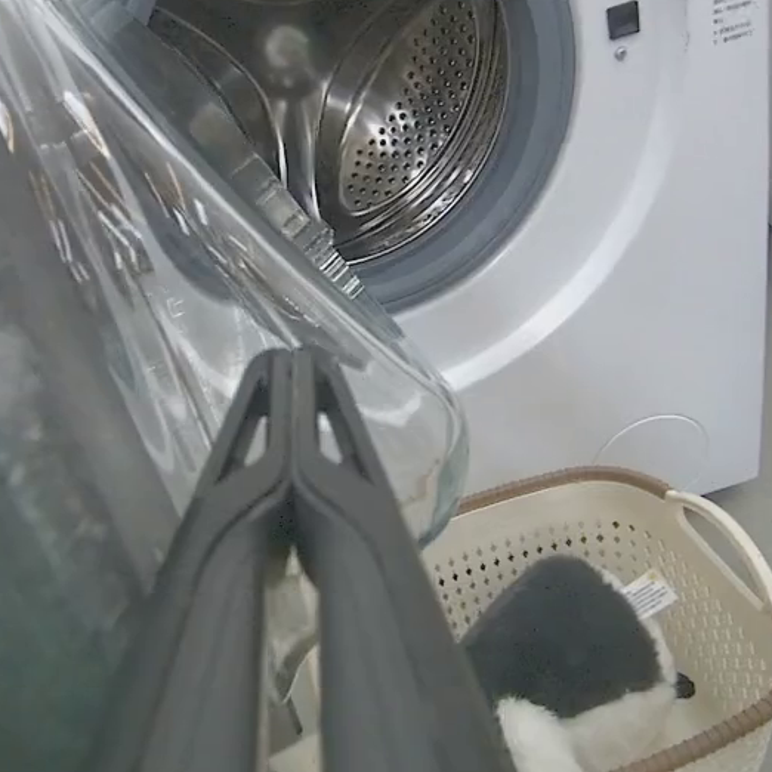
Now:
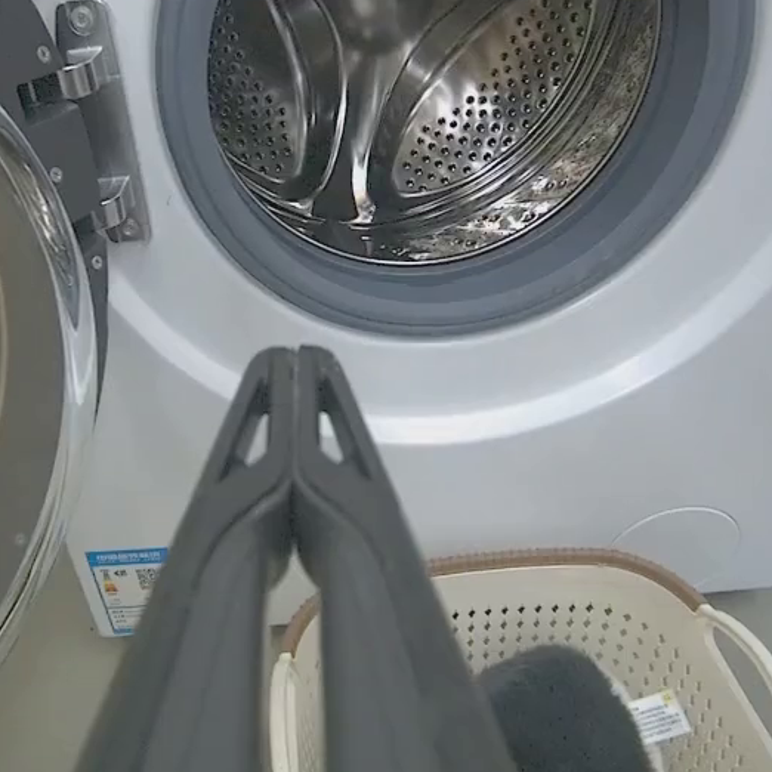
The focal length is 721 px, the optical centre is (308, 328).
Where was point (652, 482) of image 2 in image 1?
[609, 402]
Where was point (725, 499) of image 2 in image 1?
[679, 403]
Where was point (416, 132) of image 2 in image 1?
[351, 156]
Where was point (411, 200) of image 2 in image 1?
[363, 217]
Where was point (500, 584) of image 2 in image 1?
[498, 518]
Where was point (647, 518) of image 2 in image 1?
[615, 436]
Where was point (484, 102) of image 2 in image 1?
[404, 118]
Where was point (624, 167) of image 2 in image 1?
[507, 141]
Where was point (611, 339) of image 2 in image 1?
[534, 283]
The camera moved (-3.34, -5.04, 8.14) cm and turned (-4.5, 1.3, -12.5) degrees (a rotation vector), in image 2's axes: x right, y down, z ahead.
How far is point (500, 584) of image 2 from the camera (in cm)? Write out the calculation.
Same point in image 1: (498, 518)
Lens distortion: small
Without the rotation = (498, 518) rotated by (4.5, -1.3, 12.5) degrees = (439, 492)
Shift in y = 492 − 584 = -92 px
Pixels from centre = 492 − 328 = 164 px
Depth = (focal length × move down − pixels from centre × move ahead) / shift = (721 × (-5.04) − 164 × 8.14) / (-92) = (-3633.84 − 1334.96) / (-92) = -4968.8 / (-92) = 54.0 cm
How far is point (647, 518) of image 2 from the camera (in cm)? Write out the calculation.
Same point in image 1: (615, 436)
Lens distortion: small
Without the rotation = (615, 436) rotated by (4.5, -1.3, 12.5) degrees = (569, 439)
Shift in y = 439 − 518 = -79 px
Pixels from centre = 439 − 328 = 111 px
Depth = (focal length × move down − pixels from centre × move ahead) / shift = (721 × (-5.04) − 111 × 8.14) / (-79) = (-3633.84 − 903.54) / (-79) = -4537.38 / (-79) = 57.4 cm
